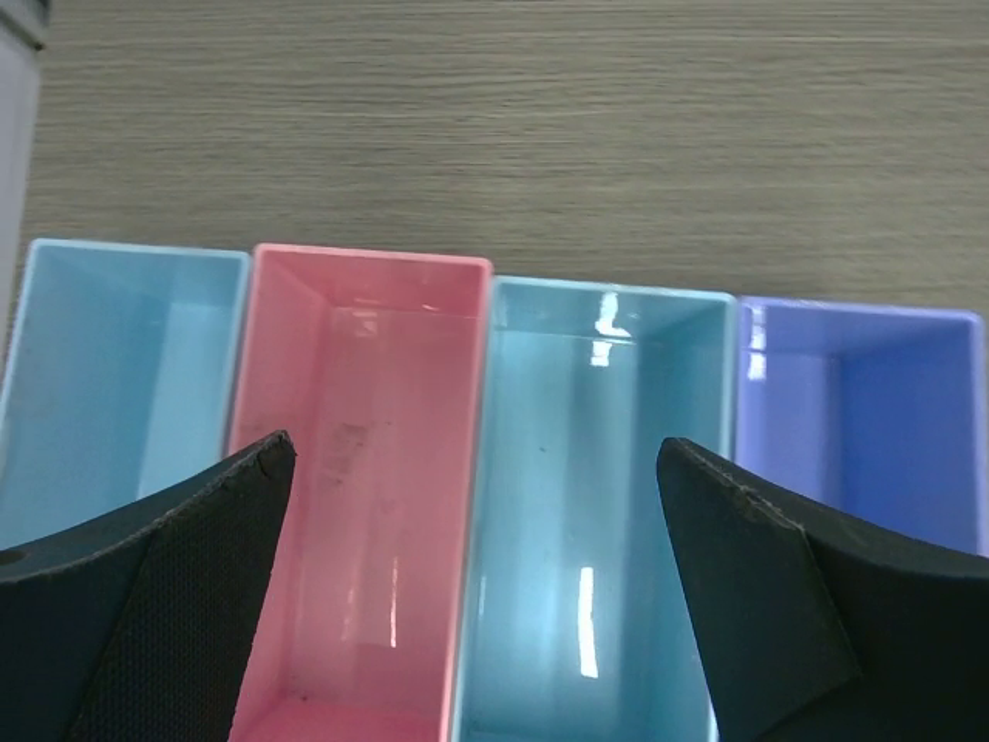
**The light blue bin at <118, 377> right or left of gripper?**
Left.

**In image coordinates, is the end effector's position right of the purple-blue bin at <859, 416>?**
No.

